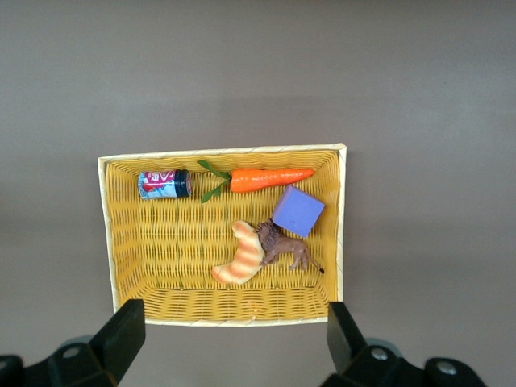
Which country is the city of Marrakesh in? Marrakesh is in Morocco.
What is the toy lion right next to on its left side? The toy lion is right next to a croissant-shaped item on its left.
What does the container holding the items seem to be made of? It seems to be made of woven wicker or a similar wicker-like material.
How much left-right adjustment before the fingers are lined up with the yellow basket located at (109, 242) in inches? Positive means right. -9.2
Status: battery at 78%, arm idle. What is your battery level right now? 78%
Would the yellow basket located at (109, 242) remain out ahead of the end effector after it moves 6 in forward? yes
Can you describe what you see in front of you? A yellow woven basket with a pale rim sits on a plain grey surface. Inside it are a carrot, a small can-like container, a purple-blue block, a croissant-shaped item and a brown toy lion. Two dark gripper fingers show at the bottom of the view.
